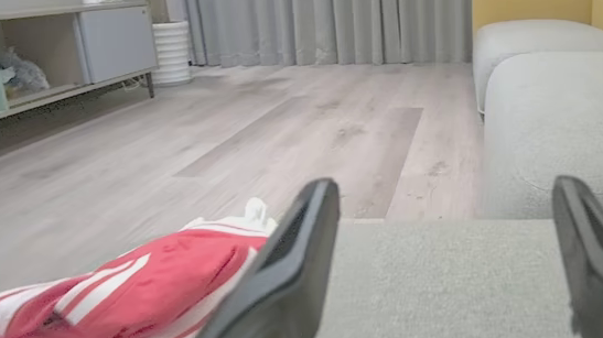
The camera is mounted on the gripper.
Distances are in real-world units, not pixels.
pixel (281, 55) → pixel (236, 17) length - 0.41 m
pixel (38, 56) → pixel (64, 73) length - 0.14 m
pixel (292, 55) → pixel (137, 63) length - 1.29 m
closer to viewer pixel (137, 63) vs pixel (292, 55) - pixel (137, 63)
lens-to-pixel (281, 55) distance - 4.01 m
